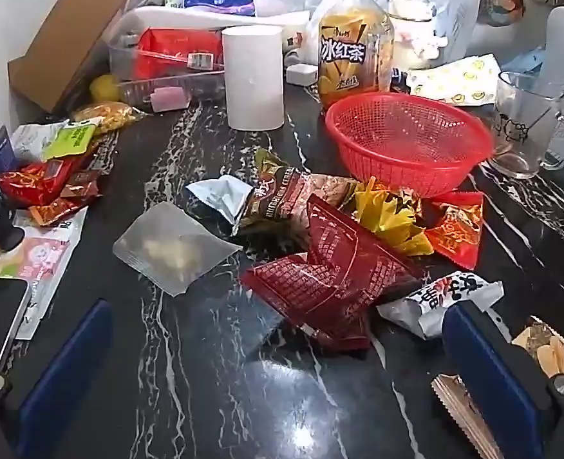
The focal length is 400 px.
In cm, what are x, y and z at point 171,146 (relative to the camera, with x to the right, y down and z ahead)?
(-13.9, -10.3, 47.5)

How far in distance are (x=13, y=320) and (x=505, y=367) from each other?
0.304 m

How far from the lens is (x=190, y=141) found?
0.486m

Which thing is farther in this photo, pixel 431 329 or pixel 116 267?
pixel 116 267

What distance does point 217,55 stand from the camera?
1.884ft

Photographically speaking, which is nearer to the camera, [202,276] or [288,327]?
[288,327]

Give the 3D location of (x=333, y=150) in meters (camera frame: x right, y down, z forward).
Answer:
(0.062, -0.093, 0.461)

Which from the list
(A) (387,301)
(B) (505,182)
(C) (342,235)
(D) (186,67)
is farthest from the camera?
(D) (186,67)

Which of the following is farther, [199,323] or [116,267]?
[116,267]

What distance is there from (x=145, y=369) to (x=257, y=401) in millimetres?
76

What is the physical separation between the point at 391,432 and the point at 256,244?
0.188 m

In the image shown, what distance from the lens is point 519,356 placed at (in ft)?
0.252

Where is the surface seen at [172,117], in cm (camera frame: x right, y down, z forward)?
(-16.1, -16.2, 54.8)

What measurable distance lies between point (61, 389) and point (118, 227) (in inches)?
11.63

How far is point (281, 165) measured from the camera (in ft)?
1.110

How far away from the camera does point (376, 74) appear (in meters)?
0.486

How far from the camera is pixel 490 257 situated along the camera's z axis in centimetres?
31.1

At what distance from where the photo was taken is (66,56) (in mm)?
480

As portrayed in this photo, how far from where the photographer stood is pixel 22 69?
47.1 cm

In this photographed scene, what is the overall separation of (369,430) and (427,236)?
171 mm

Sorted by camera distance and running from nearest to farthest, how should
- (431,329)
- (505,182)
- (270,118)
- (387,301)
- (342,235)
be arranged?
(431,329), (342,235), (387,301), (505,182), (270,118)

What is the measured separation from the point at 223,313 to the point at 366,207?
12.8cm

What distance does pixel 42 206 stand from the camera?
1.138ft
